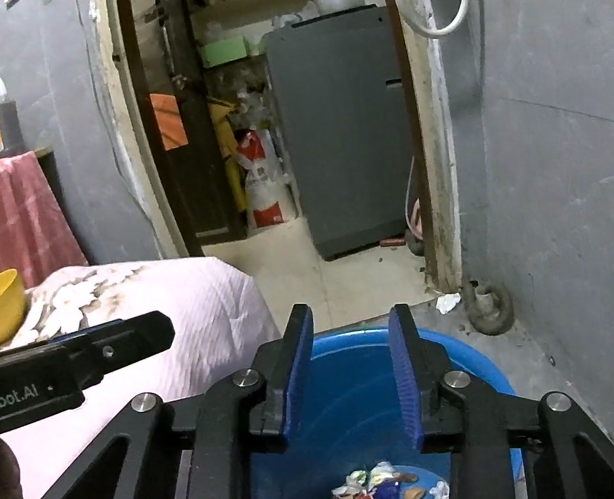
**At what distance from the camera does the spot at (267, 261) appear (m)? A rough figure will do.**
Approx. 1.43 m

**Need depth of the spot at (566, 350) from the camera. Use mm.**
Approx. 556 mm

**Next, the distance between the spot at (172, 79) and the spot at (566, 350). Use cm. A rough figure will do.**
Approx. 171 cm

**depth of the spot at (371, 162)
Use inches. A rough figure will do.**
Approx. 44 in

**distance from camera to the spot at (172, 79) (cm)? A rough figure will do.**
Approx. 131 cm

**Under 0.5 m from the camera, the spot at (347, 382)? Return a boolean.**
True

